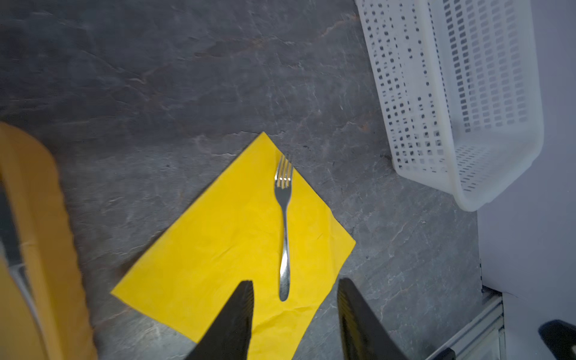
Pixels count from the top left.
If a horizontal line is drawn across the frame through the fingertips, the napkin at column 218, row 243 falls above it.
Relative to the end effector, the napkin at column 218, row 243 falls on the left.
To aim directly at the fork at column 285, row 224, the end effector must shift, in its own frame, down.
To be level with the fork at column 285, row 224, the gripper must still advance 13.3 cm.
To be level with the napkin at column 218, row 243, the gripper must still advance 10.2 cm.
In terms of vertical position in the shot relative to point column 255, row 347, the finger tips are further up.
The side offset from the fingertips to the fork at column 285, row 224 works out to 0.5 cm left.
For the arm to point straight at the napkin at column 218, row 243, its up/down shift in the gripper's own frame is 6.7 cm down.
